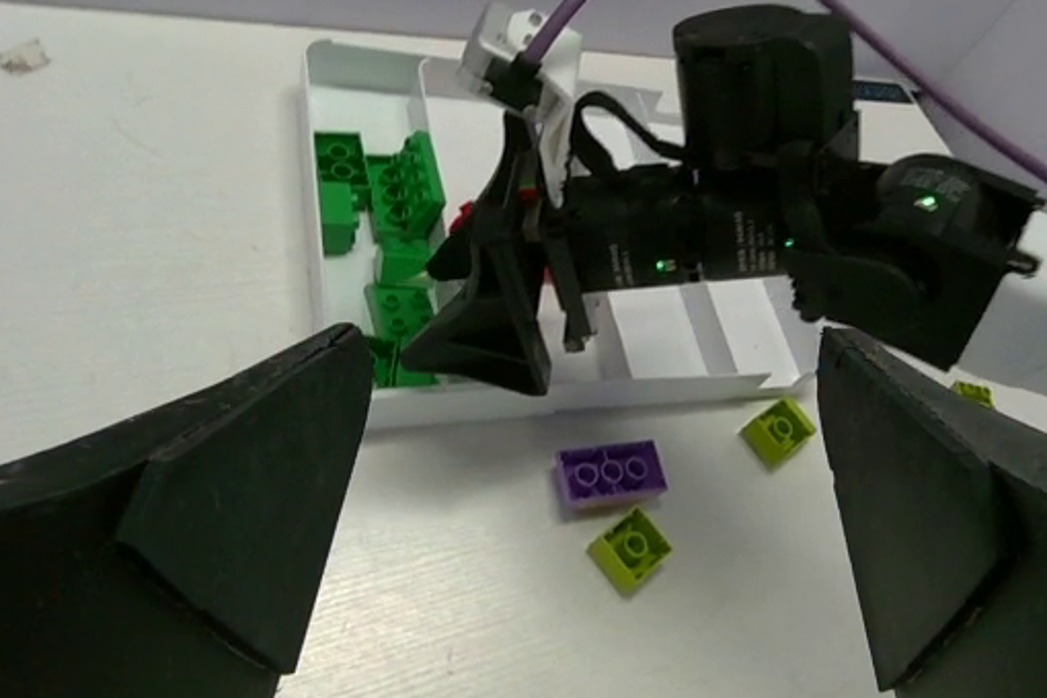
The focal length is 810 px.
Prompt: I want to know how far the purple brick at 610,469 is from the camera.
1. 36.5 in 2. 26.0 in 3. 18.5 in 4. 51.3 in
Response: 3

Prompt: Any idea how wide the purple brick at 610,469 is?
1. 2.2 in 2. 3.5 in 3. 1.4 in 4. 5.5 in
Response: 3

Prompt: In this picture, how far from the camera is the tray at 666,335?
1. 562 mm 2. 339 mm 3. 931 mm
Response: 1

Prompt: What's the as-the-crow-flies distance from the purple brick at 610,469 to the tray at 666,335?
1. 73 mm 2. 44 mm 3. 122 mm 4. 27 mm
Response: 3

